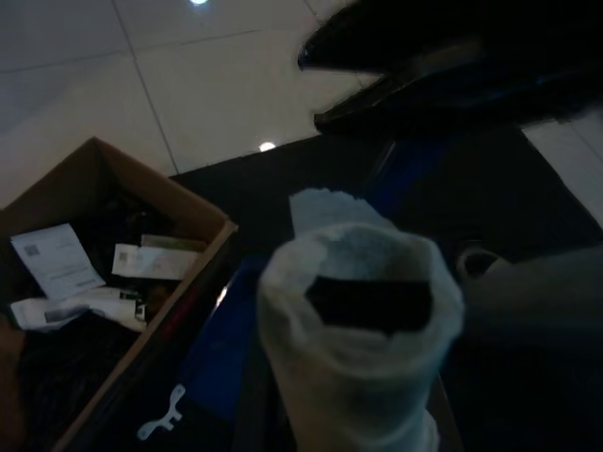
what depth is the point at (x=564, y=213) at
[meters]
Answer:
Approximately 0.819 meters.
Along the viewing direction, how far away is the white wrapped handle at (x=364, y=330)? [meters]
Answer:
The depth is 0.076 meters.
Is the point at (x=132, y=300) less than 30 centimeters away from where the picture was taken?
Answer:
no
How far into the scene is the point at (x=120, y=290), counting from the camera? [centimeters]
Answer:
The depth is 55.5 centimeters.
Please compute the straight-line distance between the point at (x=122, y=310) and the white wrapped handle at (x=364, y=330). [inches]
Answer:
Straight line: 21.0 inches.
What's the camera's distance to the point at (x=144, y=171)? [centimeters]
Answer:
I'd estimate 55.2 centimeters.
